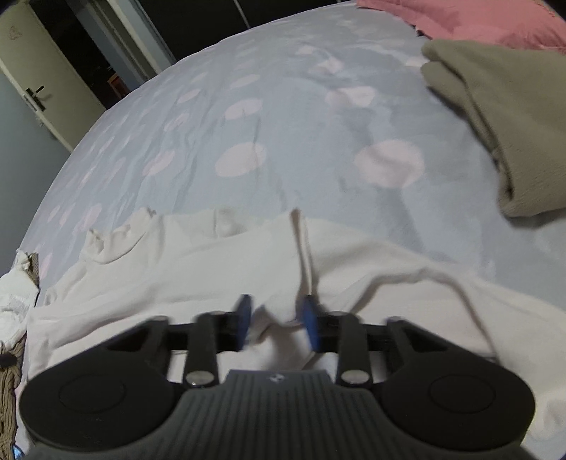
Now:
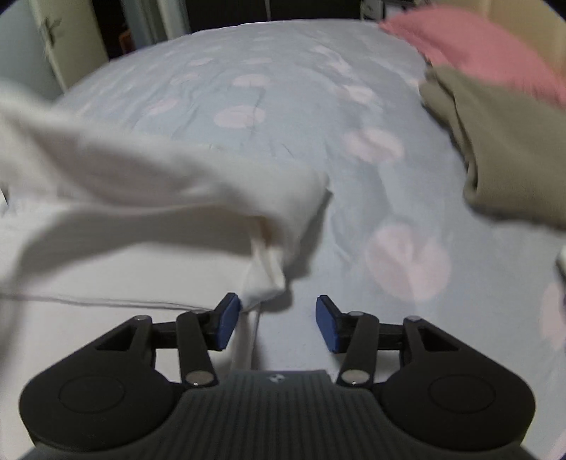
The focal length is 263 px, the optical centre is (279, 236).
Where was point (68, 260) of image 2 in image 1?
hidden
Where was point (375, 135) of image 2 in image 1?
[389, 149]
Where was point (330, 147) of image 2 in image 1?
[343, 180]
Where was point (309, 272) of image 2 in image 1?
hidden
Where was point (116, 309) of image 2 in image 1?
hidden
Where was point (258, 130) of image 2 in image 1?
[263, 174]
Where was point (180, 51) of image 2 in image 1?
[168, 87]
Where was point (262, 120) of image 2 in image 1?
[264, 159]
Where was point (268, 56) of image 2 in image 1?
[255, 72]
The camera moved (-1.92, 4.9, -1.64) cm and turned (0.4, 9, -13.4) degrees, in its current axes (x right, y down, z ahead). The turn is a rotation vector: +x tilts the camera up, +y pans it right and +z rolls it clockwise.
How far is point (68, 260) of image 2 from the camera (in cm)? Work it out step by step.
In image 1: hidden, so can't triangulate
Estimated depth ≈ 16.3 cm
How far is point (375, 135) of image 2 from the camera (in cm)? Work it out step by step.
In image 1: (389, 149)
Lens distortion: too large to triangulate
Estimated depth ≈ 25.1 cm
